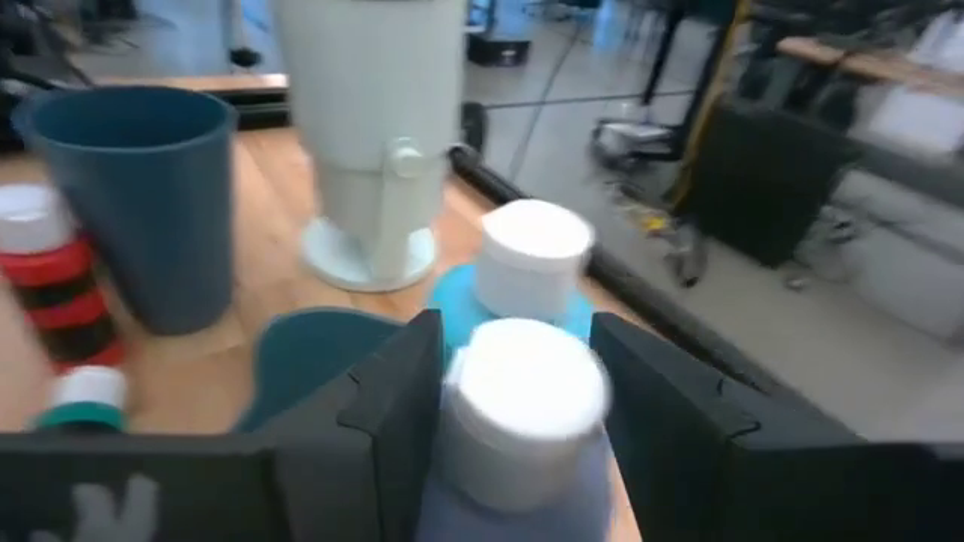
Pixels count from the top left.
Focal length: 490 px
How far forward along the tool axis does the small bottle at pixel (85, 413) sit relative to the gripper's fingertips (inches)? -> 2.9 inches
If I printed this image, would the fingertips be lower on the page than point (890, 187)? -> Yes
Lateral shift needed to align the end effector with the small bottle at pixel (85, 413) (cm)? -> Left by 17.6 centimetres
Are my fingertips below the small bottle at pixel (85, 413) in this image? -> No
